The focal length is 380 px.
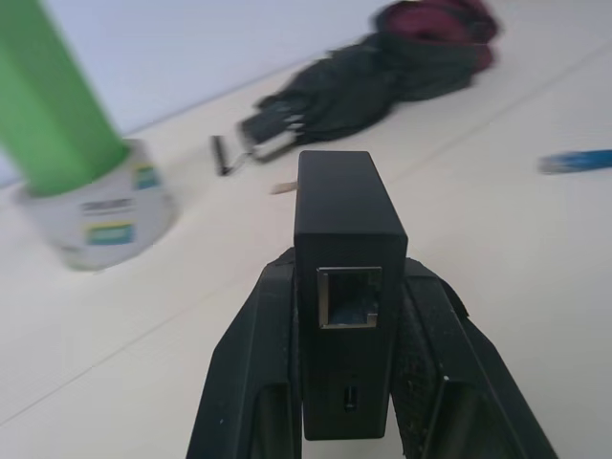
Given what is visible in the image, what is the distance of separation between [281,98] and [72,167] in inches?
7.21

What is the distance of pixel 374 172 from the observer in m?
0.091

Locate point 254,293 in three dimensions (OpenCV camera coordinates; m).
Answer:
(-0.010, 0.012, 0.073)

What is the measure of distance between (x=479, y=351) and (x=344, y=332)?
2.4 cm

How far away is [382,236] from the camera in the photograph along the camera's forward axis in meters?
0.066

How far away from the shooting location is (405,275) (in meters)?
0.077

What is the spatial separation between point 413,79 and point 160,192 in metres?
0.261

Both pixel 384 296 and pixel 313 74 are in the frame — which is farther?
pixel 313 74

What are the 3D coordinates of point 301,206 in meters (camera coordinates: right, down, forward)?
(-0.001, -0.005, 0.076)

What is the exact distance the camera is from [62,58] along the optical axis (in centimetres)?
25.2

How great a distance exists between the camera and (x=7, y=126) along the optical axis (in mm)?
246

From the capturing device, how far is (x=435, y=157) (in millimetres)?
276

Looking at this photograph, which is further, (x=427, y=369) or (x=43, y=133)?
(x=43, y=133)

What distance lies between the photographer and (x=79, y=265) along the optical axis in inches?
10.98

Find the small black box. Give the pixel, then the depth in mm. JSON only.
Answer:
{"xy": [347, 287], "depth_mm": 69}

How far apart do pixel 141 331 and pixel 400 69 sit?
32.7 centimetres

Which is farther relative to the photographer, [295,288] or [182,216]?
[182,216]

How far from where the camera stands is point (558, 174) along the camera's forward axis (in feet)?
0.733
